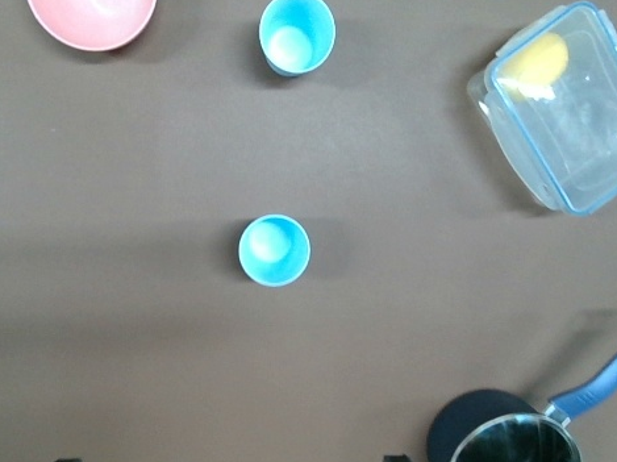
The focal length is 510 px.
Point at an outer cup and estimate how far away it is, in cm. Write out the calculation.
Location: (296, 23)
Opposite edges: (259, 33), (334, 33)
Apparent span = 334 − 259 = 75 px
Actual span ≈ 8.0 cm
Distance from the camera = focal length × actual span / apparent span = 510 × 8.0 / 75 = 54.4 cm
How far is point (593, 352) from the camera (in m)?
0.69
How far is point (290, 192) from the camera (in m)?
0.63
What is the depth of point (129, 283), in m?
0.64
